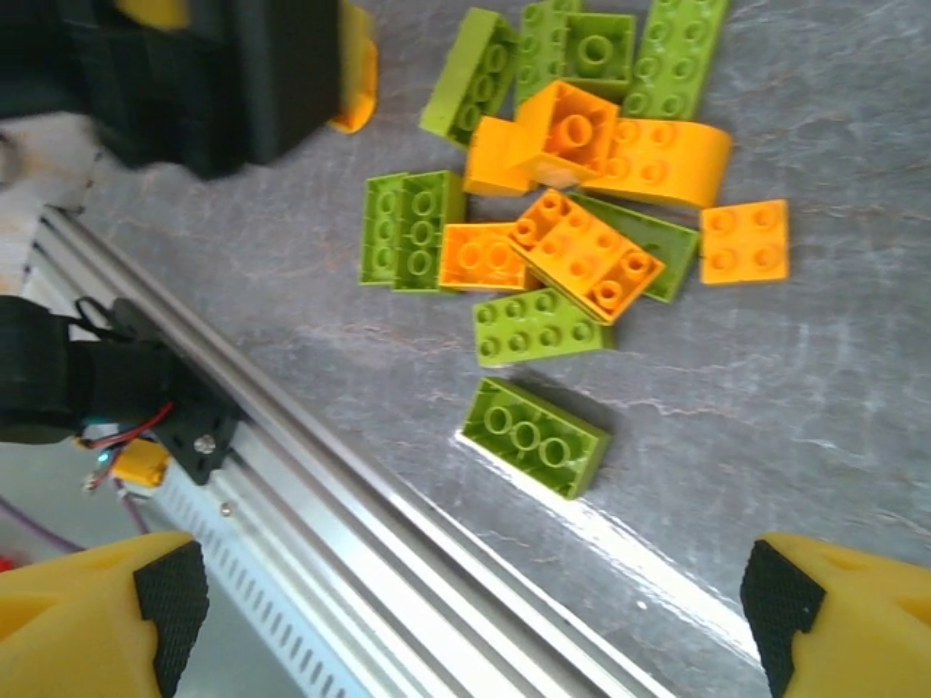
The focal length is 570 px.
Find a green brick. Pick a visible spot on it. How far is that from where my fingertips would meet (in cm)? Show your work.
Where the fingertips would meet: pixel (473, 558), depth ≈ 9.3 cm
Green brick: pixel (521, 429), depth ≈ 26.6 cm
Ahead = object depth − fingertip depth = 26.6 − 9.3 = 17.3 cm
Right of the fingertips ≈ 2.3 cm
Down from the fingertips ≈ 0.5 cm
Straight-line distance = √(ahead² + right² + down²) = √(17.3² + 2.3² + 0.5²) = 17.5 cm
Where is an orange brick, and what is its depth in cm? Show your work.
Location: (745, 239)
Edge pixels: (744, 205), (746, 280)
Size in pixels = √((746 − 744)² + (280 − 205)²) = 75 px
Physical size ≈ 3.1 cm
Distance = focal length × physical size / size in pixels = 570 × 3.1 / 75 = 23.6 cm
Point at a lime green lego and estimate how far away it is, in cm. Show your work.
Location: (476, 79)
Edge pixels: (445, 65), (506, 91)
Size in pixels = √((506 − 445)² + (91 − 65)²) = 66 px
Physical size ≈ 3.5 cm
Distance = focal length × physical size / size in pixels = 570 × 3.5 / 66 = 30.2 cm
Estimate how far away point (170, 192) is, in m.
0.479
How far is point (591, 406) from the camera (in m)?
0.268
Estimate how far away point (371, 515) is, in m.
0.338
